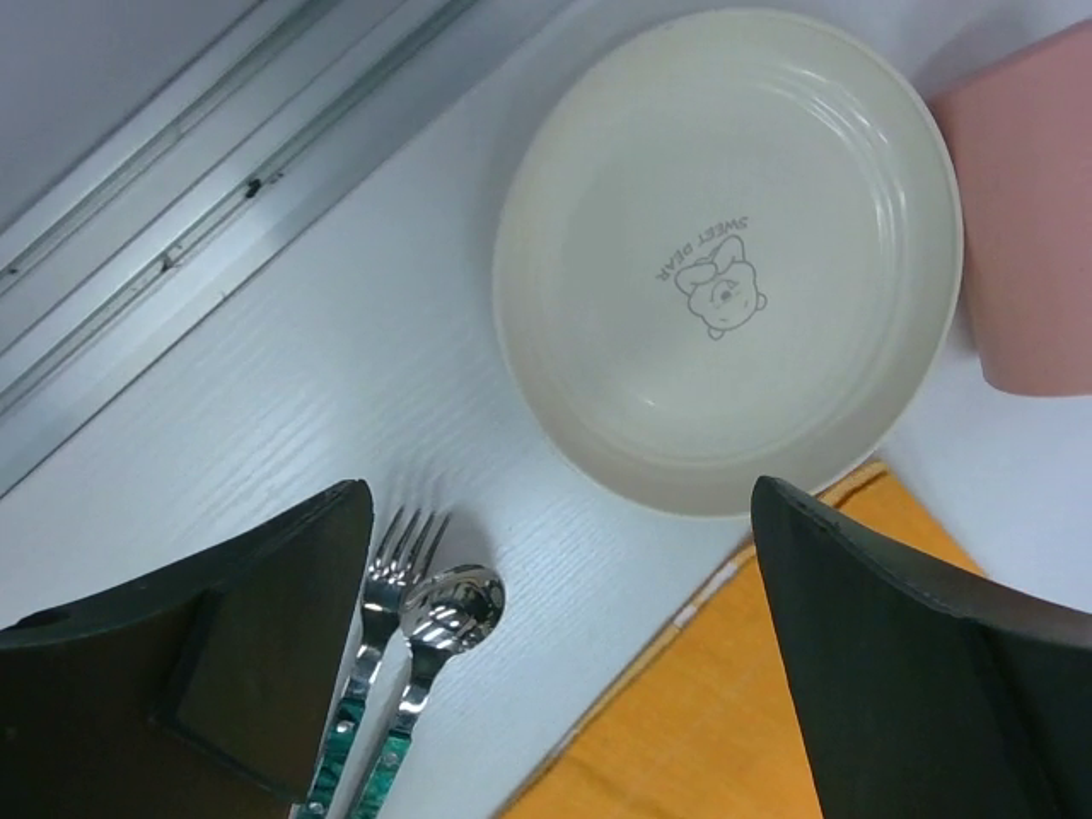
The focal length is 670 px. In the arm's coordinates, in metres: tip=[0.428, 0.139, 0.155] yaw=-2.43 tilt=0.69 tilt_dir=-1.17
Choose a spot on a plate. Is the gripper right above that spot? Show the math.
Plate: at (727, 256)
Going straight down, the gripper lands at: (481, 388)
Offset right in the image ≈ 0.107 m
Offset up in the image ≈ 0.053 m
Image right, in the arm's axes = (cos(yaw), sin(yaw)) = (cos(-2.43), sin(-2.43)) = (-0.757, -0.653)
Image up, in the arm's axes = (-sin(yaw), cos(yaw)) = (0.653, -0.757)
Move = offset right × image right + offset up × image up = 0.107 × (-0.757, -0.653) + 0.053 × (0.653, -0.757) = (-0.046, -0.110) m
Goal = tip + move = (0.428, 0.139) + (-0.046, -0.110) = (0.382, 0.029) m
Distance to move = √((-0.046)² + (-0.110)²) = 0.119 m
Lined up (within 0.02 m)? 0.119 ≥ 0.02, so no
